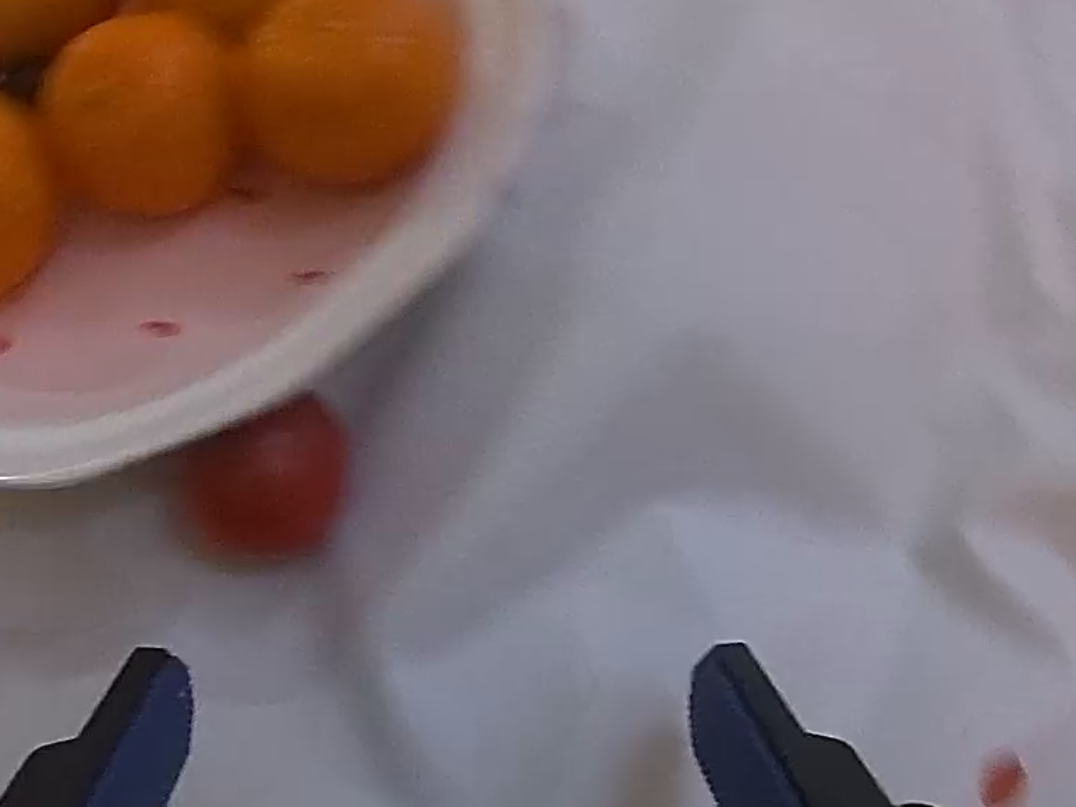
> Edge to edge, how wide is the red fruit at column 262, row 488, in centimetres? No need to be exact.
3
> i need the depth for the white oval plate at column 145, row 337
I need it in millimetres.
168
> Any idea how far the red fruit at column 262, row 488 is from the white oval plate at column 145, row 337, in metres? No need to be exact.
0.05
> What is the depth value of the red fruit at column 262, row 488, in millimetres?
142
